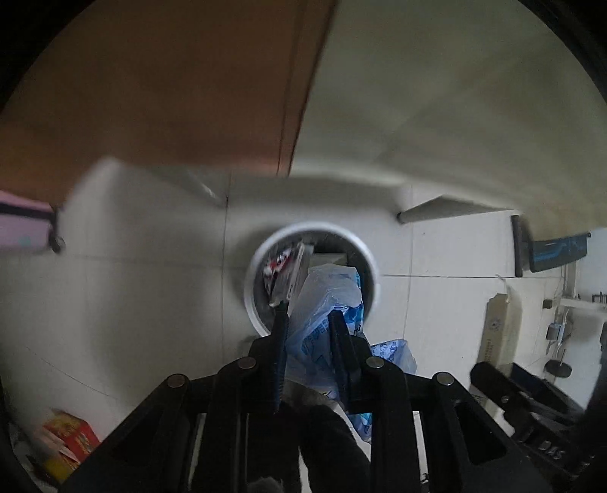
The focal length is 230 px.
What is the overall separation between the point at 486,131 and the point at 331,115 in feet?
0.318

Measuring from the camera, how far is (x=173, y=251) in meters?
0.619

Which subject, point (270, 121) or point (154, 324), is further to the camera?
point (154, 324)

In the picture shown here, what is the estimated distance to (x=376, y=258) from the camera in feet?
2.243

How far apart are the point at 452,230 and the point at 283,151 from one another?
0.777m

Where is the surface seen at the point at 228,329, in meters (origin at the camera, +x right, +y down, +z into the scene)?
(-0.228, 0.212, 0.643)

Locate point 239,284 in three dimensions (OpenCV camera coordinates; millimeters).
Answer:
(-190, 75, 643)

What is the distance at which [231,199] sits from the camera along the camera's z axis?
636 millimetres

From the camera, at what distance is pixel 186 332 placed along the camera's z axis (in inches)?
24.73

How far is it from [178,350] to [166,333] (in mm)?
65

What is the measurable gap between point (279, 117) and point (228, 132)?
3.8 cm

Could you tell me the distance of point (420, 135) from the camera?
12.0 centimetres

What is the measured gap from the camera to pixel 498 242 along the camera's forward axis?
0.755 meters

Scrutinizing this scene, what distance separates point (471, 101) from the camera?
0.242ft

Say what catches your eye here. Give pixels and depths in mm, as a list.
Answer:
- white bin (374, 273): 405 mm

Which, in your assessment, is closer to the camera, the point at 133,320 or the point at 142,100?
the point at 142,100

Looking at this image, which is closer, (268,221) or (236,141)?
(236,141)

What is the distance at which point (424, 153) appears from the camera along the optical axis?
0.140 m
